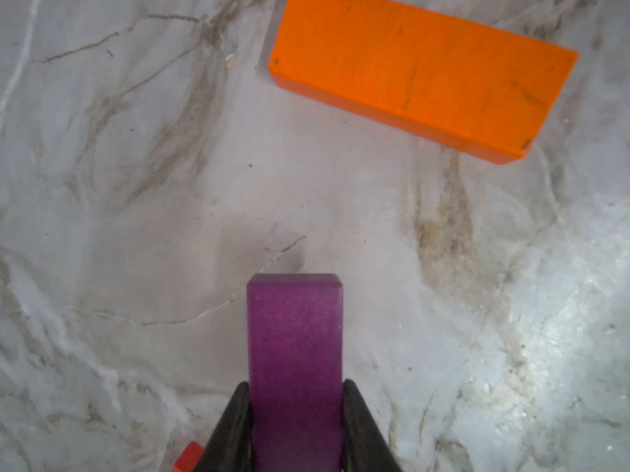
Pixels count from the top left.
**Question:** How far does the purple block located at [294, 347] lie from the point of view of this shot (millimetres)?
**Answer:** 78 mm.

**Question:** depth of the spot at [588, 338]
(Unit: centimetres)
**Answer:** 9.9 cm.

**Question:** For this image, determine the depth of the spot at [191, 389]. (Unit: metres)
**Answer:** 0.130 m.

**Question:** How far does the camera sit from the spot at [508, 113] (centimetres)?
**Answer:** 8.5 cm.

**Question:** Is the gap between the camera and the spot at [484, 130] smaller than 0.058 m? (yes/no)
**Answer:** No.

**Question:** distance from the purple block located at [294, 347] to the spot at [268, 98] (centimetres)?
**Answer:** 9.1 cm.

